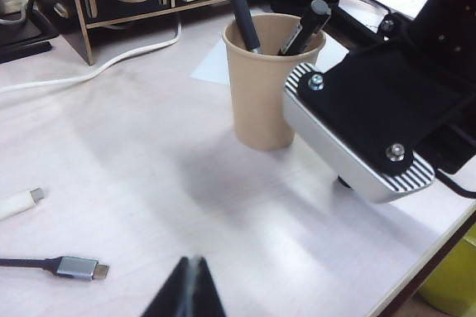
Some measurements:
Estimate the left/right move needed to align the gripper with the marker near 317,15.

Right 6.0 centimeters

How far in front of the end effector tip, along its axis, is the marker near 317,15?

Roughly 16.6 centimeters

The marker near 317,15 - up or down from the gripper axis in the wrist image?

Up

